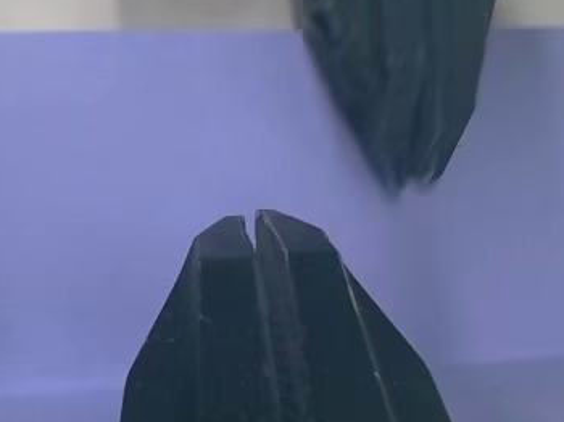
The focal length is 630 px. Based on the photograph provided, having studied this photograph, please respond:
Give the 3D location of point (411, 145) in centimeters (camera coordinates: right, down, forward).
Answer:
(2.3, -1.2, 11.5)

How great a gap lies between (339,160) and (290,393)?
0.065 m

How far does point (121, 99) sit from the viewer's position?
0.122 m

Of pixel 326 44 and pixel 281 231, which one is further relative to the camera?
pixel 326 44

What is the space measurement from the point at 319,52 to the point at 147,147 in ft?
0.123

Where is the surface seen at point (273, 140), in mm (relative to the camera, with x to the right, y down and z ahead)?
(-2, -14, 122)

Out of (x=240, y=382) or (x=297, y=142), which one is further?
(x=297, y=142)

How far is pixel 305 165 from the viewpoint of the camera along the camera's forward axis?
0.394 feet

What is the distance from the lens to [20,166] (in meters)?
0.113

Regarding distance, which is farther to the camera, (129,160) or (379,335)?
(129,160)

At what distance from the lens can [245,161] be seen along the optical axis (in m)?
0.119

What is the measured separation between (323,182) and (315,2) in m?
0.033

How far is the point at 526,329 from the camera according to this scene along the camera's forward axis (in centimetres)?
12.8

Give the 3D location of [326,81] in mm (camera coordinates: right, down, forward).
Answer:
(8, -25, 123)

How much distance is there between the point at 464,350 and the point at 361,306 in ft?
0.185

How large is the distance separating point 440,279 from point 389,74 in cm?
4.0

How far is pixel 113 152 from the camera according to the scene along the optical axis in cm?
11.5

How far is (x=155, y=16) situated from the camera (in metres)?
0.137

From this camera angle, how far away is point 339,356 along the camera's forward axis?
0.067m

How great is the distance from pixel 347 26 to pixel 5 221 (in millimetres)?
71

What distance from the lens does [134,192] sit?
0.114 meters
